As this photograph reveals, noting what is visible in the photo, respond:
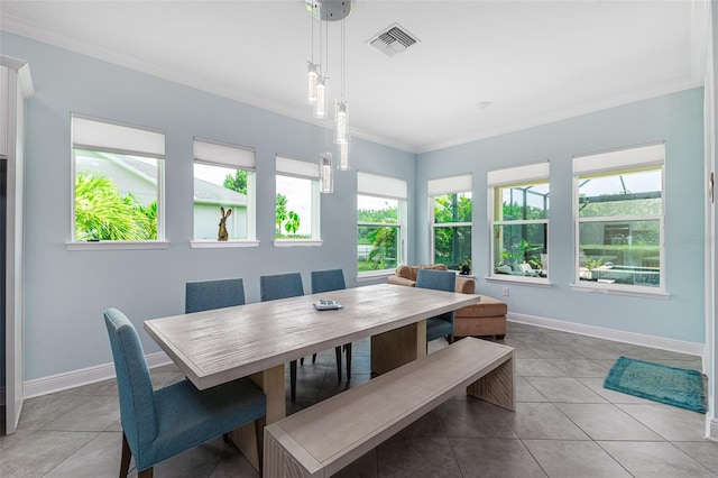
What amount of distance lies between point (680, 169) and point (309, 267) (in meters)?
4.32

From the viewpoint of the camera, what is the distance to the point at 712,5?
6.11 ft

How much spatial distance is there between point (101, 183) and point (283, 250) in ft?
6.14

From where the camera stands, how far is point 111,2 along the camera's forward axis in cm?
220

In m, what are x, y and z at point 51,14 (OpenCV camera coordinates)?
(-2.28, -1.67, 2.29)

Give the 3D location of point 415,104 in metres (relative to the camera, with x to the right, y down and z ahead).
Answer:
(0.71, -1.68, 3.89)

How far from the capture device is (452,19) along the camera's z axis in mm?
2346

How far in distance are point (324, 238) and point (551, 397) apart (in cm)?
302

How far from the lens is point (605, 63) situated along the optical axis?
2951 mm

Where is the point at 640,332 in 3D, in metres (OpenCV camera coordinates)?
(3.22, 1.07, 3.55)

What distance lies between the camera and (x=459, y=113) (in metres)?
4.19

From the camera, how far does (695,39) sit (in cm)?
254

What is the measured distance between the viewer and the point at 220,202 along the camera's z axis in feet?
11.5

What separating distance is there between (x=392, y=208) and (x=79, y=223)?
417 cm

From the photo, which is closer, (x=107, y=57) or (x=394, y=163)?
(x=107, y=57)

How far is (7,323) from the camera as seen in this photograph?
1.97 m

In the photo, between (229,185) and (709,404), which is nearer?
(709,404)

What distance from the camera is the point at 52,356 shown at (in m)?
2.52

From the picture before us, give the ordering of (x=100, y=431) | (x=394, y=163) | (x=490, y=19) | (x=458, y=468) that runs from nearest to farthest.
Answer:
(x=458, y=468) < (x=100, y=431) < (x=490, y=19) < (x=394, y=163)

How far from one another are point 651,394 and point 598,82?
304cm

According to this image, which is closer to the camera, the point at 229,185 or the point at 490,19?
the point at 490,19

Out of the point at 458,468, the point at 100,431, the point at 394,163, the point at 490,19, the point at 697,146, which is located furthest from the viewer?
the point at 394,163

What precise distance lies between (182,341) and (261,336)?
372 millimetres
